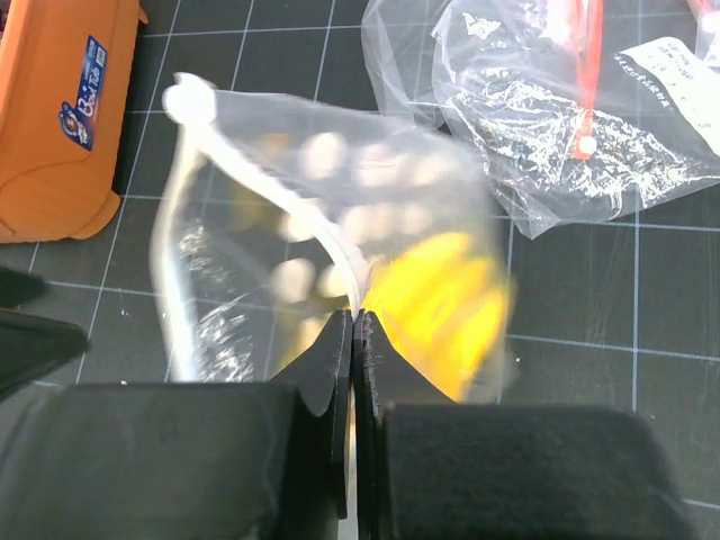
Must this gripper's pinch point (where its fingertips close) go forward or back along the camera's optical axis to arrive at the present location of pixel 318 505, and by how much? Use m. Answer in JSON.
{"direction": "back", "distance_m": 0.088}

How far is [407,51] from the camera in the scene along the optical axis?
0.452 meters

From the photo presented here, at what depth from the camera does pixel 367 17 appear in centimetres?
46.9

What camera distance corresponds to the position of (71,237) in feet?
1.592

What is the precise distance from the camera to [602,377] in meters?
0.357

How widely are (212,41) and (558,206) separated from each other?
43.8 centimetres

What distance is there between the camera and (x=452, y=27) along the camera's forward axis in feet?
1.388

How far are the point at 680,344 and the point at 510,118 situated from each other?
0.237m

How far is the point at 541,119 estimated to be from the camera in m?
0.395

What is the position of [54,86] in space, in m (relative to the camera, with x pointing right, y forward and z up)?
(-0.278, 0.394, 0.166)

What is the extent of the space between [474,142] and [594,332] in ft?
0.649

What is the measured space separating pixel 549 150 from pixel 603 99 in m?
0.069

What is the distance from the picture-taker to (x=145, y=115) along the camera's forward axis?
51.9cm

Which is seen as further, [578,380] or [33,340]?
[578,380]

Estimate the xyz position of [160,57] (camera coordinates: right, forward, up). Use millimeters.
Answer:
(-247, 535, 259)

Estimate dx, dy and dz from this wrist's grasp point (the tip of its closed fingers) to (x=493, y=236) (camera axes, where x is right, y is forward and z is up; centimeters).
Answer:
(12.3, 25.3, 4.8)

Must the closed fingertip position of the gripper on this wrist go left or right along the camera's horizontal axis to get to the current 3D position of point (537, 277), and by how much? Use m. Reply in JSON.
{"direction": "right", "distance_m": 0.157}

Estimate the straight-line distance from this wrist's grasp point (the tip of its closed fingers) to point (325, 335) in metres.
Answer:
0.035

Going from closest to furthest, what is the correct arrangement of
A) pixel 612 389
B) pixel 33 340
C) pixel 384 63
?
pixel 33 340, pixel 612 389, pixel 384 63

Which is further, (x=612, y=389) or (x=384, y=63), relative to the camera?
(x=384, y=63)

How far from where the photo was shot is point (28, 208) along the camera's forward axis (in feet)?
1.314

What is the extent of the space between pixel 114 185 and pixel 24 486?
0.554m

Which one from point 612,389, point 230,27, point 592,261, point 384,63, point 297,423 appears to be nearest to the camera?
point 297,423

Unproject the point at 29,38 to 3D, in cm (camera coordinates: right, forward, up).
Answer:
(-28.0, 36.9, 19.5)

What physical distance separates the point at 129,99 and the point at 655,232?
58.2cm

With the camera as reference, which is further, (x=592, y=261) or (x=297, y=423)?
(x=592, y=261)

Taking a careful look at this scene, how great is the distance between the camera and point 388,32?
1.517ft
